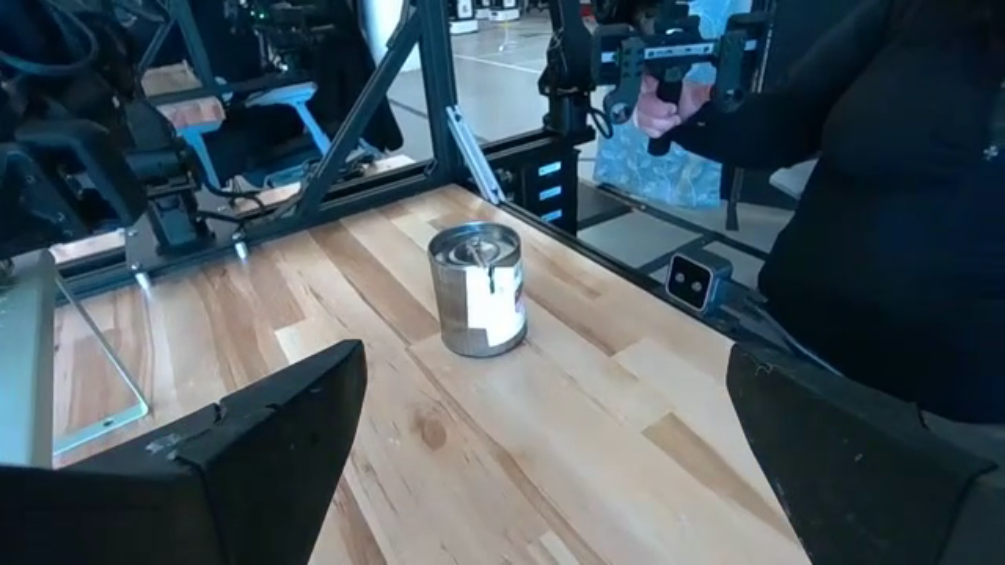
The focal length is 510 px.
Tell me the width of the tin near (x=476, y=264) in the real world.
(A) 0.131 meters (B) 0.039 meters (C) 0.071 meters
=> (C)
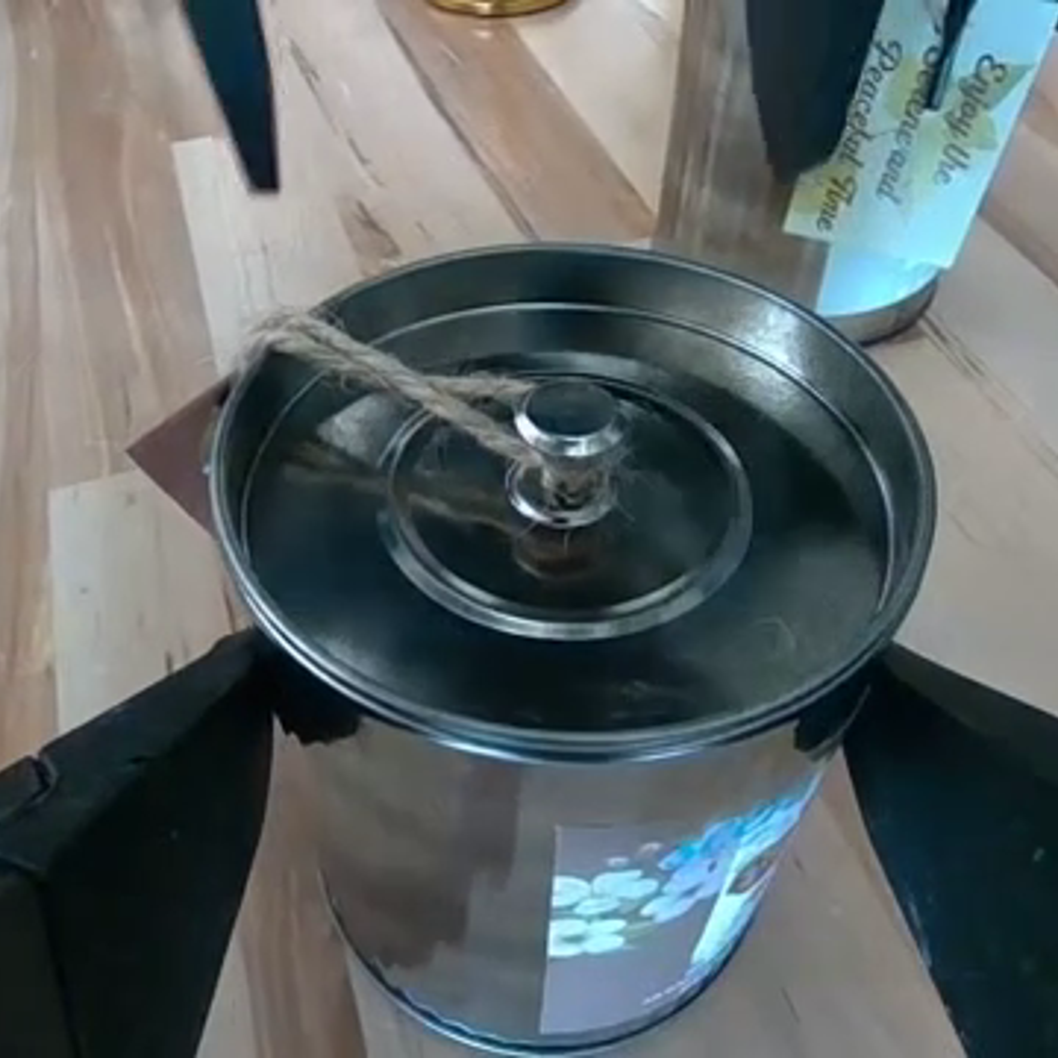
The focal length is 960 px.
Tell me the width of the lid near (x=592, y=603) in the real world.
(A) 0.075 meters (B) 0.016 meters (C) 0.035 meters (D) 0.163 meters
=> (A)
